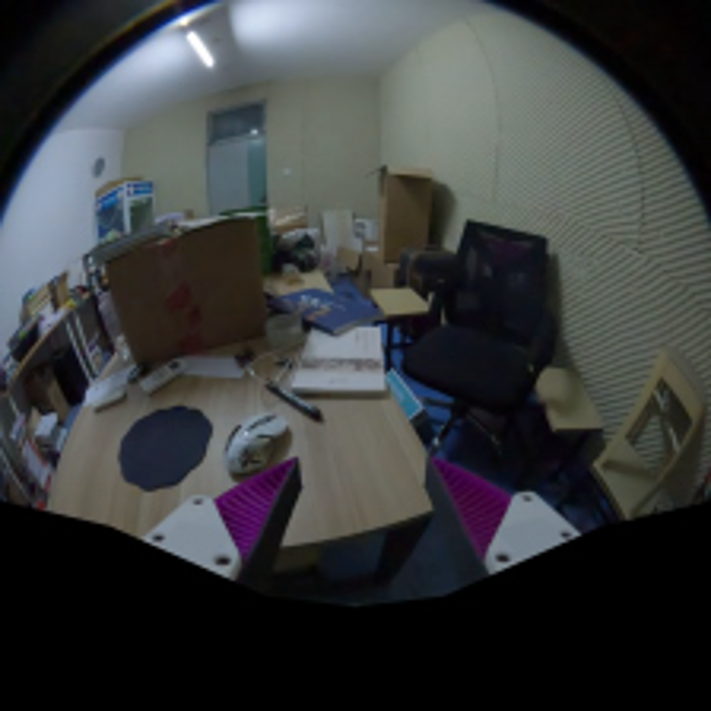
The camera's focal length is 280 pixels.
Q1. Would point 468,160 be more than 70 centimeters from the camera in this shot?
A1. yes

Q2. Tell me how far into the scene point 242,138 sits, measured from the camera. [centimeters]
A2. 268.6 centimeters

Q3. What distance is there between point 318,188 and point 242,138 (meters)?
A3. 1.431 meters

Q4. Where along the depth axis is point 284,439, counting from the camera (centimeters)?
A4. 41.9 centimeters

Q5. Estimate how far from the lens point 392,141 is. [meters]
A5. 2.712 meters

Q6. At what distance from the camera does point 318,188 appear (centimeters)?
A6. 331.1 centimeters

